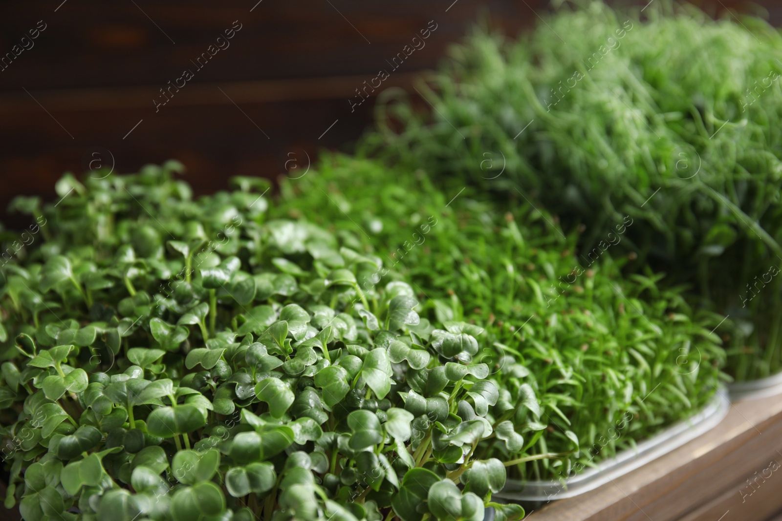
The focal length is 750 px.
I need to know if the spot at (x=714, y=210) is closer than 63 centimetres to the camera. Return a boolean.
True
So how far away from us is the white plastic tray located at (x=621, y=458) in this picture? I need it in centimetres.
30.7
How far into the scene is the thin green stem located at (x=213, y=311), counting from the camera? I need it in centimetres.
29.6
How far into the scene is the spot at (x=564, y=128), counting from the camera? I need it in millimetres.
413
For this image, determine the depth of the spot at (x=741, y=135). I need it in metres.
0.358
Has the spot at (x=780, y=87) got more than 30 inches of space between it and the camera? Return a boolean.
False
